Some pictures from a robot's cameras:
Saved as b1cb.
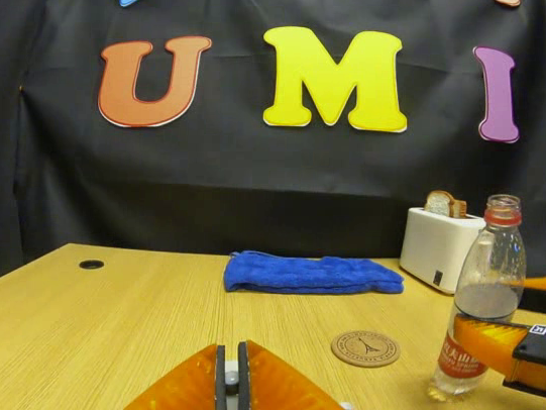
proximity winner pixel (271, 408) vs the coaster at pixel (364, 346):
pixel (271, 408)
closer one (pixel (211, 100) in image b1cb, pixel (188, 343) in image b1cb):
pixel (188, 343) in image b1cb
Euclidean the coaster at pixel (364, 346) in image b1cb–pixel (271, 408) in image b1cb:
0.332 m
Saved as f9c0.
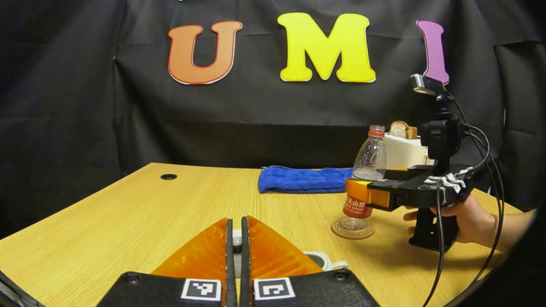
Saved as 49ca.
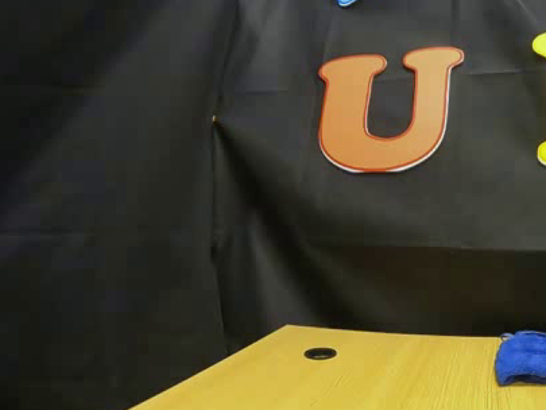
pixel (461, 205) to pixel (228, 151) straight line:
0.546 m
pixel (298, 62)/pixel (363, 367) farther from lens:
pixel (298, 62)
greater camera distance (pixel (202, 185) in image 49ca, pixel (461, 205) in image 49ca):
pixel (202, 185) in image 49ca
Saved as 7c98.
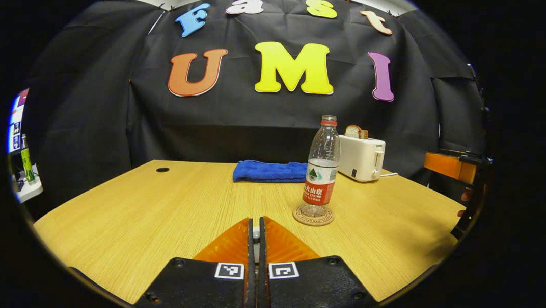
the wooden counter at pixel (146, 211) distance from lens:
0.250 m
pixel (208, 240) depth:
0.214 m
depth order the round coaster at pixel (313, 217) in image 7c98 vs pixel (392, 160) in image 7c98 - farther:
pixel (392, 160) in image 7c98
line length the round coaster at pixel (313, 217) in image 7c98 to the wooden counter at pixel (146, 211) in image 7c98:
0.356 m
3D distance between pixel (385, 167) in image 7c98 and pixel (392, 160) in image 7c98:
0.060 m
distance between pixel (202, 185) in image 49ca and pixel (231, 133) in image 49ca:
0.143 m
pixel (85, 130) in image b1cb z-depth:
0.721 m
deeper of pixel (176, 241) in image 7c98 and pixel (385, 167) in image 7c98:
pixel (385, 167) in image 7c98
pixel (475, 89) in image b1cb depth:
0.680 m
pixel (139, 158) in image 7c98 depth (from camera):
0.654 m
